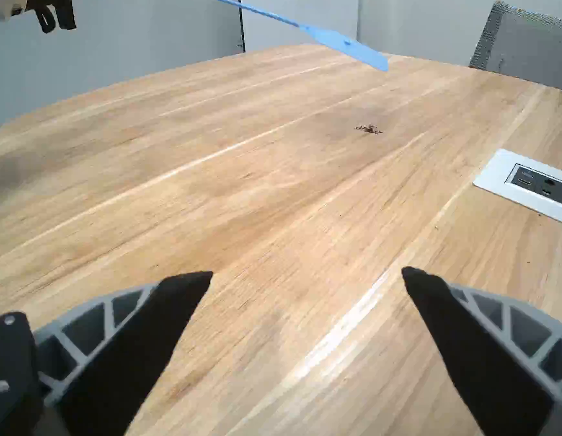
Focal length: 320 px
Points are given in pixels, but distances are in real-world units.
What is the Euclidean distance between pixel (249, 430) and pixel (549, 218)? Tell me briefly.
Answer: roughly 32.6 cm
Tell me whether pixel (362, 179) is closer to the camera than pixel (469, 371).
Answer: No.
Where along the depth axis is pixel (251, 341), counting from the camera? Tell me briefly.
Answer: Roughly 20.6 cm.
